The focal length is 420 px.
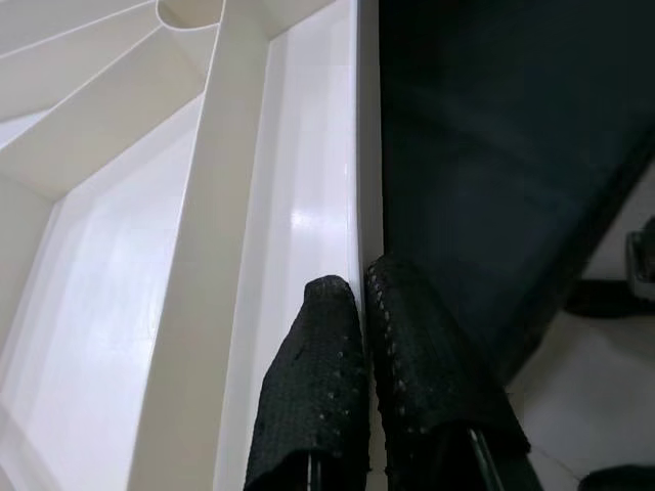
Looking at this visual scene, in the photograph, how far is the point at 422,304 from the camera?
69mm

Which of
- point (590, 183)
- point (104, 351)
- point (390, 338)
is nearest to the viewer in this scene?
point (390, 338)

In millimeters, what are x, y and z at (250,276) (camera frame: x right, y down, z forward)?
(-26, 10, 135)

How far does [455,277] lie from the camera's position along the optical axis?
0.120 m

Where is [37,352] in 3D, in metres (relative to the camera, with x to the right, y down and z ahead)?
(-0.131, 0.048, 0.185)

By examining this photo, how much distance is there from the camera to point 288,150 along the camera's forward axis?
15.1 centimetres

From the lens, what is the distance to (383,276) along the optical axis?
77 mm

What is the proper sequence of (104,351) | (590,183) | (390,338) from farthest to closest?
(104,351)
(590,183)
(390,338)

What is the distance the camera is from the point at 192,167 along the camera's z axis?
5.16 inches

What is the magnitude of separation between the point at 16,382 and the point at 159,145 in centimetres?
12.4

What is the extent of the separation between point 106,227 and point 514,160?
0.178m

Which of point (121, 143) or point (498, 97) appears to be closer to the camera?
point (498, 97)

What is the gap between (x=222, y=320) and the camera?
126 millimetres

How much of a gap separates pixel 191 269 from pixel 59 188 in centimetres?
14.8

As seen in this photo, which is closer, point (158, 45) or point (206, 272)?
point (206, 272)

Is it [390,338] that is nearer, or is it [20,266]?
[390,338]

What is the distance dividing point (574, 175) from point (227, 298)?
0.109 m

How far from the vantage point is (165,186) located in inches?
7.40

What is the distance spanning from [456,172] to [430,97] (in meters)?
0.036

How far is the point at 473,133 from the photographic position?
134mm

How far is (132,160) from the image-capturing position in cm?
20.5

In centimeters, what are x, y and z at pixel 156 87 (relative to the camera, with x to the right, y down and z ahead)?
(-7.9, -7.1, 18.8)

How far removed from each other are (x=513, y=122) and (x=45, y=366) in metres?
0.208
